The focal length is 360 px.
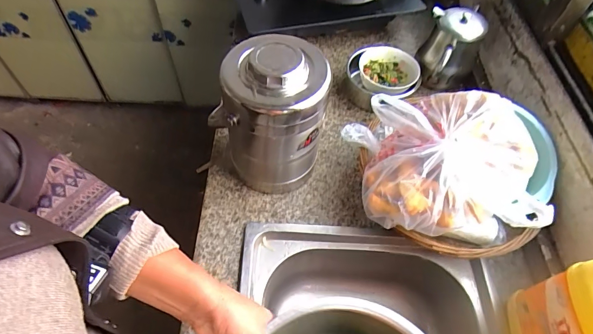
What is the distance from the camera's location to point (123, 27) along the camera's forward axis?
4.629ft

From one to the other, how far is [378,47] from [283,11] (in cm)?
27.8

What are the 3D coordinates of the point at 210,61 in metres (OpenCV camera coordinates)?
(-0.381, -0.464, 1.548)

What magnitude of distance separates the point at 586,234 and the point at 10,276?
26.40 inches

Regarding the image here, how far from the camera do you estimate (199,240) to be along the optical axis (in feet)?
2.002

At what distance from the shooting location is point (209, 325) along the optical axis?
361 millimetres

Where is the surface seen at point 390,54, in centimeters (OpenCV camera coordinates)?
(21.2, -25.6, 82.7)

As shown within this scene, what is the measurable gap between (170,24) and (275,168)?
3.525ft

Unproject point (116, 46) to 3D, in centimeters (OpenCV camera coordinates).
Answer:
(-78.3, -52.2, 150.2)

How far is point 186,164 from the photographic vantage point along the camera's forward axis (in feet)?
5.540

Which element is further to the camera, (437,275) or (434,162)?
(437,275)

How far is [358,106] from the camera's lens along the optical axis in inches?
31.98

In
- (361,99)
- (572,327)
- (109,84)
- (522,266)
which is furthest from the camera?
(109,84)

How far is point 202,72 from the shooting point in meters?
1.609

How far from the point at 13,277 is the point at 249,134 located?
38.6cm

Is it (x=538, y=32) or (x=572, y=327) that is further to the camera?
(x=538, y=32)

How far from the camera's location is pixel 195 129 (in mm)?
1738

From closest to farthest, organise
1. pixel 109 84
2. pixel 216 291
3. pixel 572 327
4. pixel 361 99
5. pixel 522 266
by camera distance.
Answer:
pixel 216 291 → pixel 572 327 → pixel 522 266 → pixel 361 99 → pixel 109 84

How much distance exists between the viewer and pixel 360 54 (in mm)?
822

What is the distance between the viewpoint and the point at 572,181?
58.1cm

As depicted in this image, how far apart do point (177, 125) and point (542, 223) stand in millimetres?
1648

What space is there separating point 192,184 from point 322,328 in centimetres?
129.2

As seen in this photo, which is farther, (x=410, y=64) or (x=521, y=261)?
(x=410, y=64)
